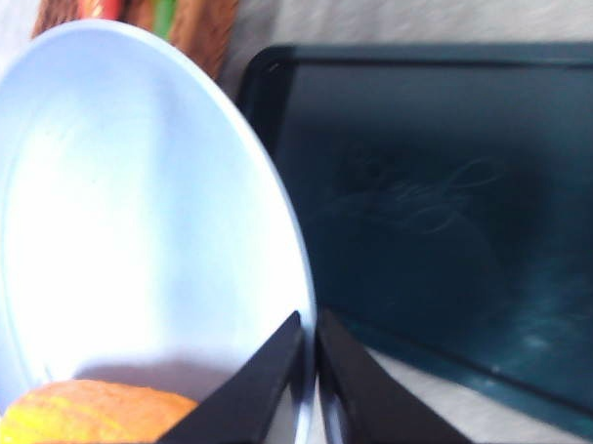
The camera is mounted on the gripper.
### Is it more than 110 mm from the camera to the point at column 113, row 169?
Yes

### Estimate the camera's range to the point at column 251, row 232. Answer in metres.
0.136 m

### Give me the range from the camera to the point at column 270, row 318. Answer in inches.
5.3 in

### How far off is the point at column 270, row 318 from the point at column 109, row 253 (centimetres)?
8.6 cm

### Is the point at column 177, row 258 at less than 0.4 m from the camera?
Yes

